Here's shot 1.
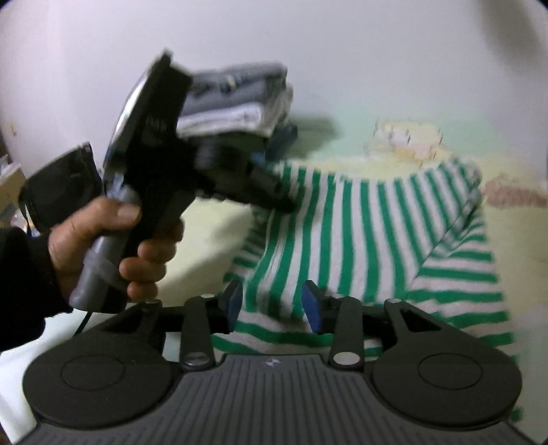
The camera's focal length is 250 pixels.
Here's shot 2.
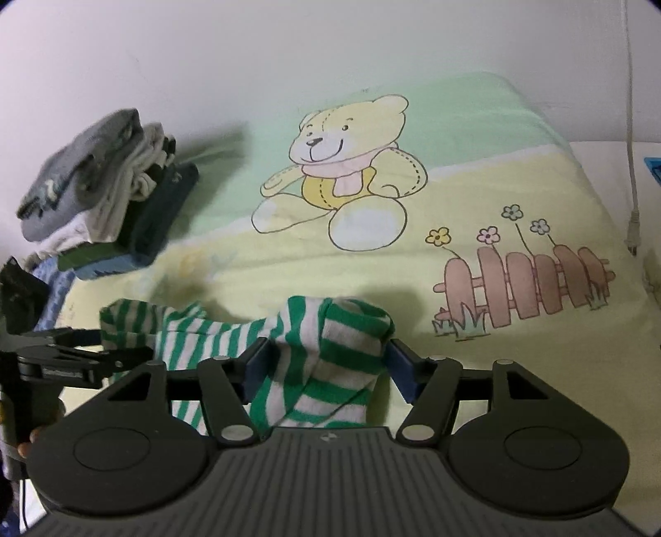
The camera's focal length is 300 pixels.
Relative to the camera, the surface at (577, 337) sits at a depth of one hundred thirty-one millimetres.
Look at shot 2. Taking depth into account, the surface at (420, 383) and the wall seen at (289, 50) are four hundred twenty-eight millimetres apart.
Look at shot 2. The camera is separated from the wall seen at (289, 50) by three hundred forty-three millimetres.
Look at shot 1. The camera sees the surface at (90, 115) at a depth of seven hundred eleven millimetres.
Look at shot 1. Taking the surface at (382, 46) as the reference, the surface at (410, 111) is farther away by seventy-three millimetres.
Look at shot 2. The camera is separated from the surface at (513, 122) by two hundred forty-five millimetres.
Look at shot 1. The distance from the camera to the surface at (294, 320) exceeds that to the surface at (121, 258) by forty-two millimetres.
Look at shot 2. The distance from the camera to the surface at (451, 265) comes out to one hundred ninety-one millimetres.
